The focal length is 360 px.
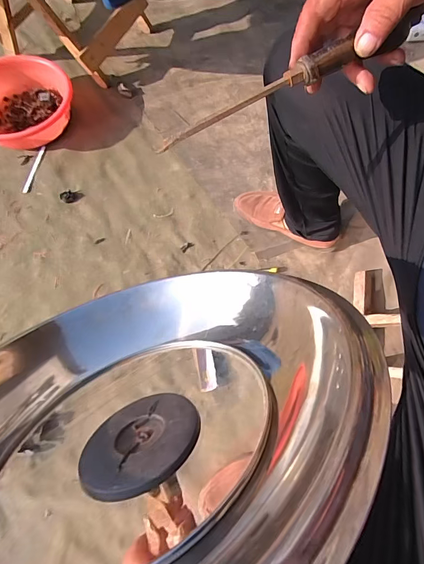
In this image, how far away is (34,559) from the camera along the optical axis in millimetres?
692

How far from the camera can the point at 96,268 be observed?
82.5 cm

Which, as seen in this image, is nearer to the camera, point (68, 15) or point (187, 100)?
point (187, 100)

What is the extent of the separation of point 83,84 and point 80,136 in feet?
0.484

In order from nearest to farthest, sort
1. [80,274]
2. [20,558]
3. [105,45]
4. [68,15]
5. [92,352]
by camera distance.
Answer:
1. [92,352]
2. [20,558]
3. [80,274]
4. [105,45]
5. [68,15]

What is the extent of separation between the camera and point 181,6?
1058 mm

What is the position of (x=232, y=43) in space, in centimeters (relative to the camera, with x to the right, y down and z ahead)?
(6.4, -74.8, 101.8)

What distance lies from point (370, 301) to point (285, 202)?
0.318 metres

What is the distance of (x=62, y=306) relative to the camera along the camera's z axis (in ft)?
2.671

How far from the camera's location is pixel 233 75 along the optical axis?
97.0 cm

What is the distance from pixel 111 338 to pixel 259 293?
0.132m

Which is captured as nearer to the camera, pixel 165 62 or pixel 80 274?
pixel 80 274

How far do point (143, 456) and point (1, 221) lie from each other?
822 mm

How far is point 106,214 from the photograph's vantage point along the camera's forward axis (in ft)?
2.838

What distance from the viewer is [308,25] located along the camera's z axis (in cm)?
24.1

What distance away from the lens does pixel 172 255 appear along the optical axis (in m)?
0.830

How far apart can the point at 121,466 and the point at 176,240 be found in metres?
0.645

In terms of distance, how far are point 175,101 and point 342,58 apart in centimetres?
81.3

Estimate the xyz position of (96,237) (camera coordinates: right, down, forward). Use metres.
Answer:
(-0.253, -0.110, 0.847)

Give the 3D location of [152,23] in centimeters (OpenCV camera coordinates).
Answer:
(-18.3, -82.1, 105.7)

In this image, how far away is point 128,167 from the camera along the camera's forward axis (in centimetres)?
89.8

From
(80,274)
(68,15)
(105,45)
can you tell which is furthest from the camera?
(68,15)

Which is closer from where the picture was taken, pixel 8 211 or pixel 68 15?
pixel 8 211
